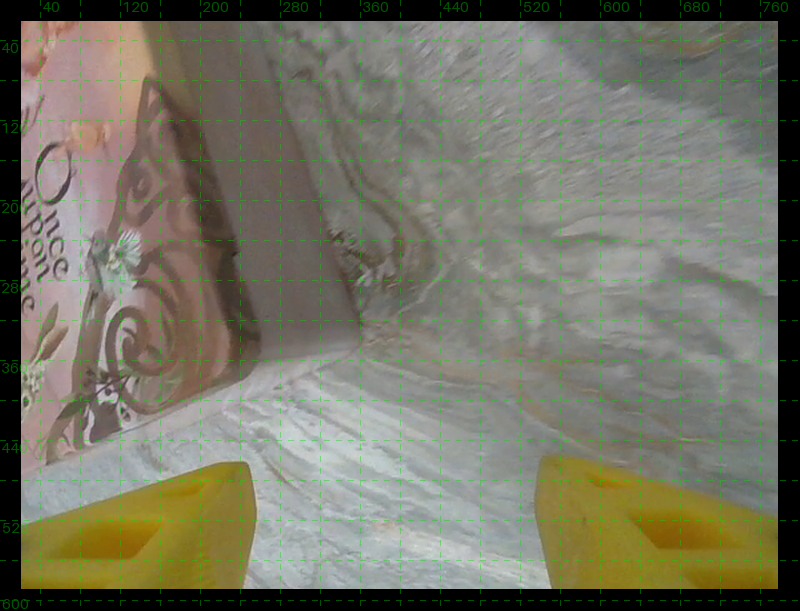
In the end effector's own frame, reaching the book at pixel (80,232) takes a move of 0.122m to the left, 0.005m up and 0.123m forward.
